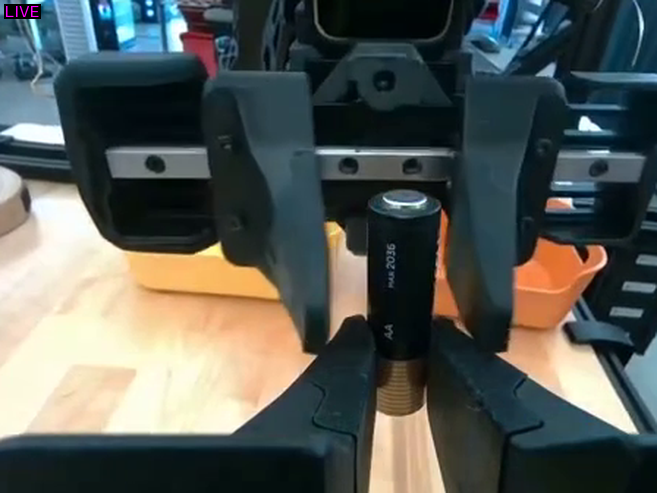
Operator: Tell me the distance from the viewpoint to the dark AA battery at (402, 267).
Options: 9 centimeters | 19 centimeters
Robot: 9 centimeters
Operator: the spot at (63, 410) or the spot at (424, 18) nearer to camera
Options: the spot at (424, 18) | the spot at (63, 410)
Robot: the spot at (424, 18)
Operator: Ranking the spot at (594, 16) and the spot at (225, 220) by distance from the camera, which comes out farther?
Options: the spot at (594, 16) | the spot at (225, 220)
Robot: the spot at (594, 16)
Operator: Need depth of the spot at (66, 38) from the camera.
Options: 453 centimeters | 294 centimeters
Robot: 294 centimeters
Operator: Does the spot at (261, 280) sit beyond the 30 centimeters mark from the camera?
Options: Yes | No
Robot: Yes
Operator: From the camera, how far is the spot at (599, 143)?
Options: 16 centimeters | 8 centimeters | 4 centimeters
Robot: 16 centimeters
